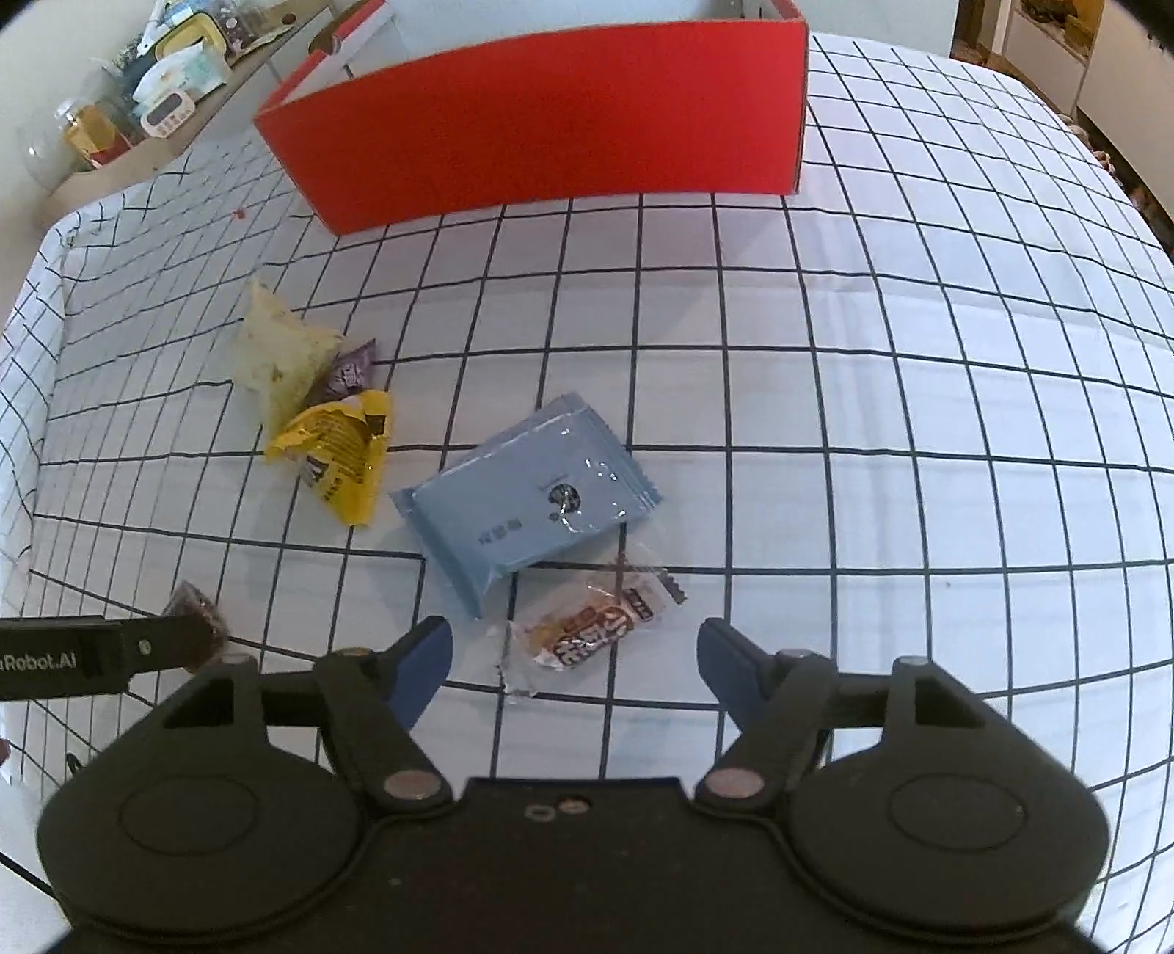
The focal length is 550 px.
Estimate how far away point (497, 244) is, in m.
0.264
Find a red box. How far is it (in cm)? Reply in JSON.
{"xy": [687, 104], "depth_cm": 19.6}
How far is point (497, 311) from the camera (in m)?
0.246
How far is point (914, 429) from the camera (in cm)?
18.8
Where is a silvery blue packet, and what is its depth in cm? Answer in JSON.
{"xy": [556, 478], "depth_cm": 19.3}
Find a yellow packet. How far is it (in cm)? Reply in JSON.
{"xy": [336, 442], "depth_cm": 20.5}
